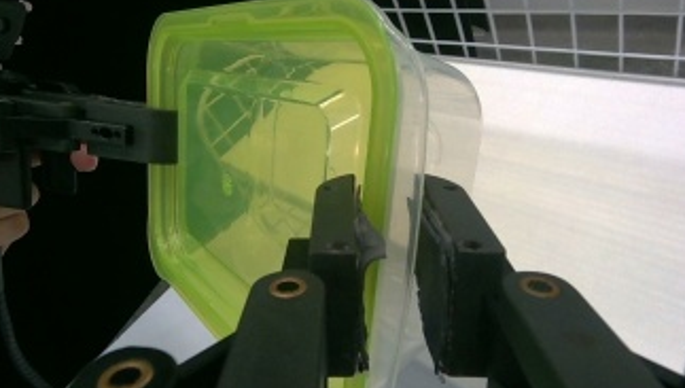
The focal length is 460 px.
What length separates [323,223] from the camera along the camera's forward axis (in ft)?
0.275

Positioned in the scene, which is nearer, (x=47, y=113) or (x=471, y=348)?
(x=471, y=348)

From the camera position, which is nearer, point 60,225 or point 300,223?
point 300,223

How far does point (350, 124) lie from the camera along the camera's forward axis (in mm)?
157

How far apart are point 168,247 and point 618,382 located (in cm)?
19.0

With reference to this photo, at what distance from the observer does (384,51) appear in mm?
88

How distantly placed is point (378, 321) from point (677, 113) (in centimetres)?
21.6

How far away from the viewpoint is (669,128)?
0.742ft

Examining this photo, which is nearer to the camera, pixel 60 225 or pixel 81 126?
pixel 81 126

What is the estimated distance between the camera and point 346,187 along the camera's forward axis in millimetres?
101

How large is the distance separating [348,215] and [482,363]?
1.37 inches

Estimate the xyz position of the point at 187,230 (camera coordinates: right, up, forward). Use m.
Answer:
(-0.070, -0.016, 0.209)

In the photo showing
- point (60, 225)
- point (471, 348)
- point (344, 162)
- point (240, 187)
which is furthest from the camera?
point (60, 225)

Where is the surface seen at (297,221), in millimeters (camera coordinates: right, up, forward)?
(-16, -10, 170)

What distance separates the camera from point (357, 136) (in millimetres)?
155

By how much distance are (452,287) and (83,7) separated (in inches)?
43.23

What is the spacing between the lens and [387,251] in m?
0.091

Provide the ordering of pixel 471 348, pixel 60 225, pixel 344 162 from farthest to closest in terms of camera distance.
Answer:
pixel 60 225, pixel 344 162, pixel 471 348

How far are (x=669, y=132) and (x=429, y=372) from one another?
259mm

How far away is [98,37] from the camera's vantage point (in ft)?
3.212

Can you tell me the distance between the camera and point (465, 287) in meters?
0.075

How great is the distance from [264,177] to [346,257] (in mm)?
110

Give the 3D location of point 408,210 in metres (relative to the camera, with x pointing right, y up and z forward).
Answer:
(0.013, -0.003, 0.092)
